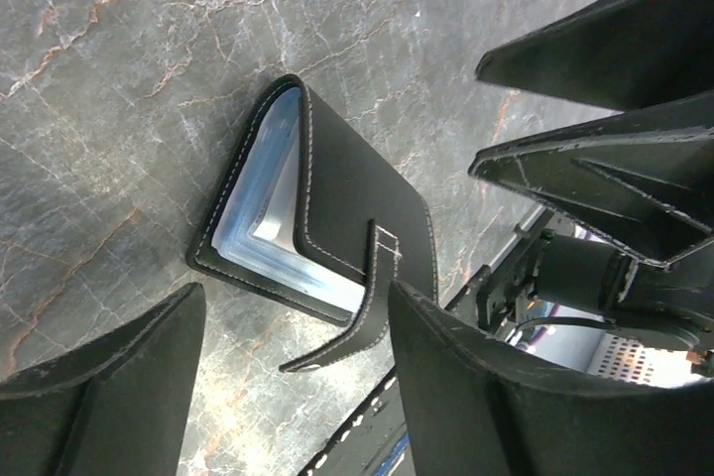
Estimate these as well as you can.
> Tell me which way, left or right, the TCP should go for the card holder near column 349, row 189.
Right.
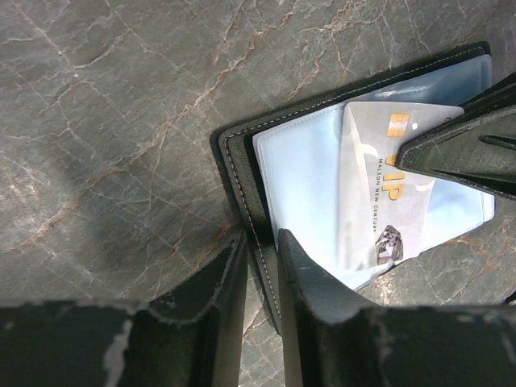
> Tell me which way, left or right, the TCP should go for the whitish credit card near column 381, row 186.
Right.
